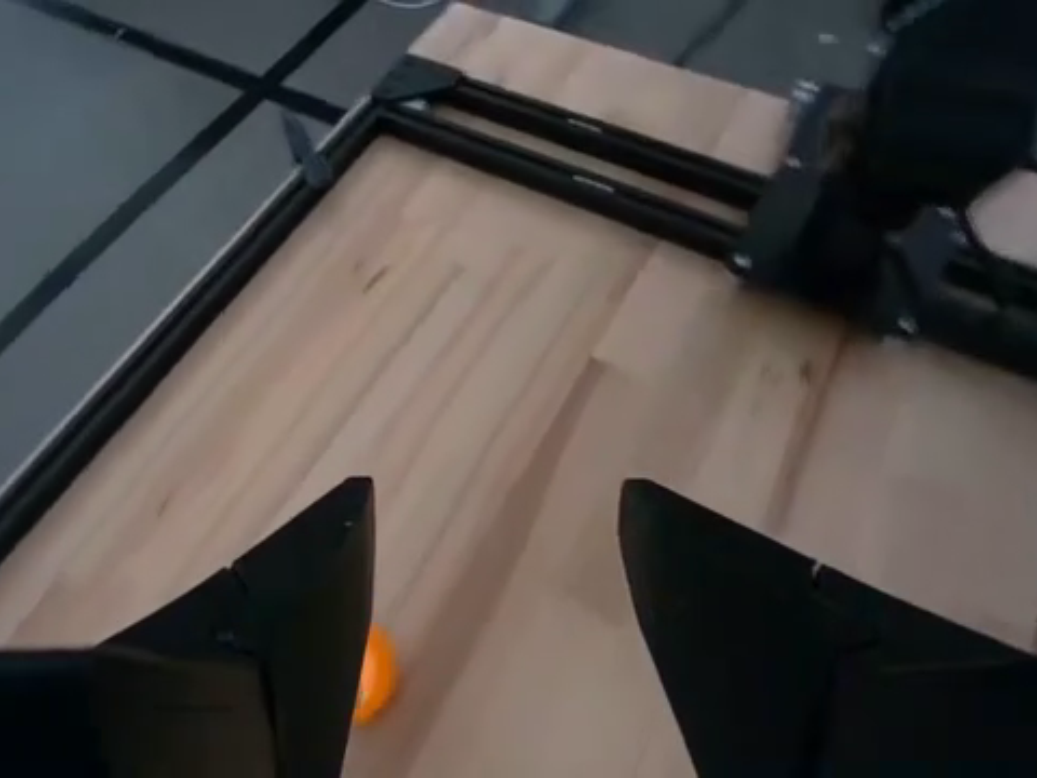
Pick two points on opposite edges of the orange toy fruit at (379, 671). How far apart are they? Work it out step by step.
Physical size ≈ 4.2 cm
Edge pixels: (371, 721), (386, 634)
Size in pixels = √((386 - 371)² + (721 - 634)²) = 88 px
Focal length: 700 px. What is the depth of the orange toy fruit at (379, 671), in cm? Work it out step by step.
Distance = focal length · physical size / size in pixels = 700 · 4.2 / 88 = 33.4 cm
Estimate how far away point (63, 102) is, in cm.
196.2
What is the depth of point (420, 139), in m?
0.59
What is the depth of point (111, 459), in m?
0.46
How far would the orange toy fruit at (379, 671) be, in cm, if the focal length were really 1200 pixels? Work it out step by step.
Distance = focal length · physical size / size in pixels = 1200 · 4.2 / 88 = 57.3 cm
